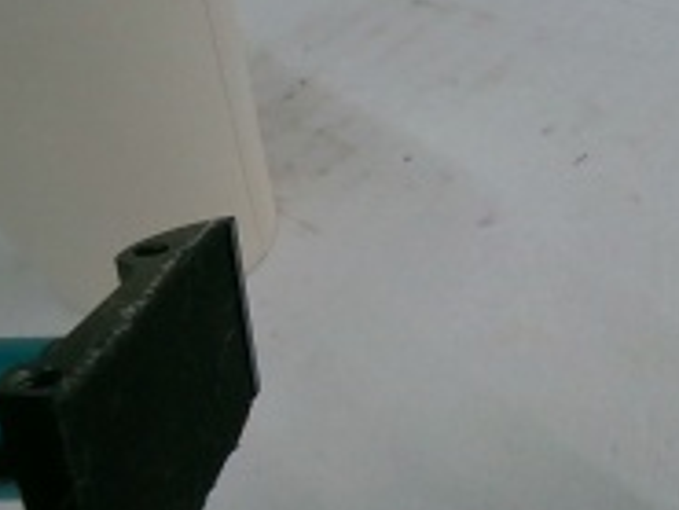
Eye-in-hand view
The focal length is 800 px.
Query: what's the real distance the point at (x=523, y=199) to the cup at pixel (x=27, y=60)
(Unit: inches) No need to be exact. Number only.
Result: 4
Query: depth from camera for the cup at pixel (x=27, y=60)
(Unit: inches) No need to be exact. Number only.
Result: 5
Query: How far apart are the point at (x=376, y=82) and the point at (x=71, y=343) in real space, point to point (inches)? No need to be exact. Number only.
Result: 7
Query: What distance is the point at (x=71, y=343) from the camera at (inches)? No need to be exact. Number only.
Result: 3
